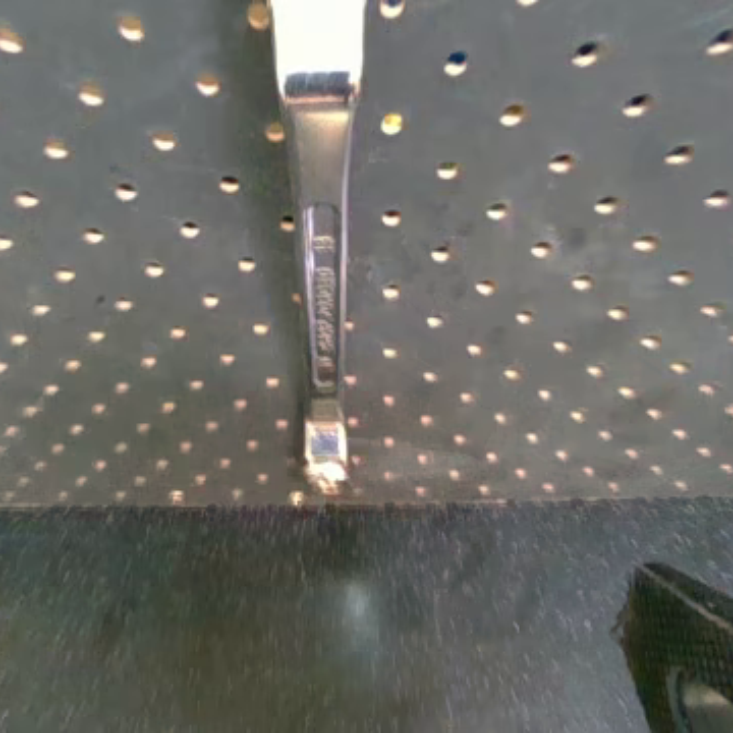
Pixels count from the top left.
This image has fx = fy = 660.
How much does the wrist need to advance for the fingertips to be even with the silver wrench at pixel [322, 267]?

3.6 inches

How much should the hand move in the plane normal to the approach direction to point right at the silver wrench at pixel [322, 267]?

right by 0.1 inches and up by 0.9 inches

